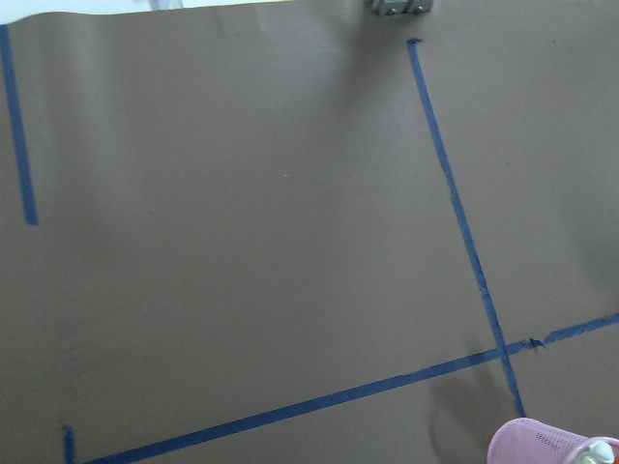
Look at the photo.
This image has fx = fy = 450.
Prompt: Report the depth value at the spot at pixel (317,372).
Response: The camera is 0.408 m from the spot at pixel (317,372).

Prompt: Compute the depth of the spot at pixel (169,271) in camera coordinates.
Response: Around 0.401 m.

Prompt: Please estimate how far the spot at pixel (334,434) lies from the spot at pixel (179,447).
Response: Approximately 0.133 m.

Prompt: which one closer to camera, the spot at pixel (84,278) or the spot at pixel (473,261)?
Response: Should be the spot at pixel (84,278).

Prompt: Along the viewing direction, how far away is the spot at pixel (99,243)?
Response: It's 0.395 m away.

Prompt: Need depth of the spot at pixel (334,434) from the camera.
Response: Looks like 0.400 m.

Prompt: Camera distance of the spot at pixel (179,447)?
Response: 0.376 m from the camera.

